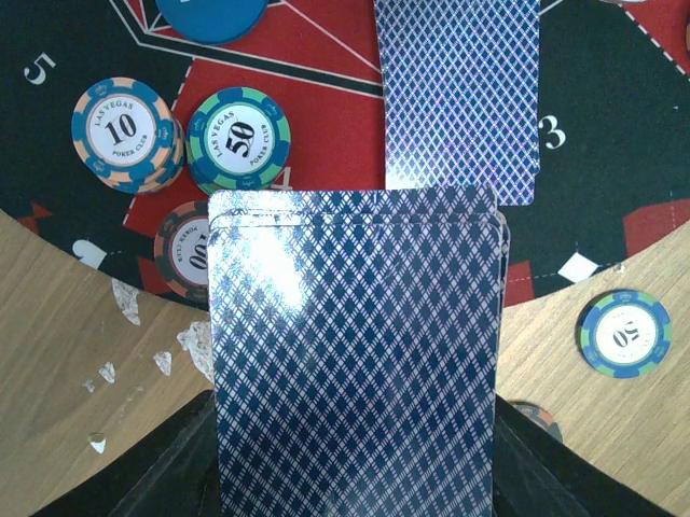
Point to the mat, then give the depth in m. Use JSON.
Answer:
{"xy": [340, 119], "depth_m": 0.177}

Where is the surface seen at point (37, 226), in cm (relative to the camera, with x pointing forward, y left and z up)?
(18.6, 13.6, 1.6)

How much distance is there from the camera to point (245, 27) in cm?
17.1

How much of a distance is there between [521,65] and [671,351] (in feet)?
0.467

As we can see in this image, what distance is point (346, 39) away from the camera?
17.4cm

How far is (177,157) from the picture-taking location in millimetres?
171

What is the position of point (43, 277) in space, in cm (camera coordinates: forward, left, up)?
(19.0, 13.6, -0.7)

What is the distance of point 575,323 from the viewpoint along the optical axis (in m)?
0.187

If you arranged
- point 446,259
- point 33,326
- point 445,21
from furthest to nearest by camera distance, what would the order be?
point 33,326, point 445,21, point 446,259

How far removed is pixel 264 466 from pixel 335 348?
0.091 feet

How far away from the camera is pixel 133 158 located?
0.541ft

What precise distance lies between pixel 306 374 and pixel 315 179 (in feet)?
0.384

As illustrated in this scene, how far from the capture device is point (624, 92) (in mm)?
174

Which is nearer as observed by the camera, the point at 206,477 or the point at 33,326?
the point at 206,477

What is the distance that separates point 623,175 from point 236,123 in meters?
0.162

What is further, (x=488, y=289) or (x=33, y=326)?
(x=33, y=326)

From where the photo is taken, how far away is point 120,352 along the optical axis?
19.4 centimetres

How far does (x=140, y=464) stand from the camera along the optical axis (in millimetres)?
60
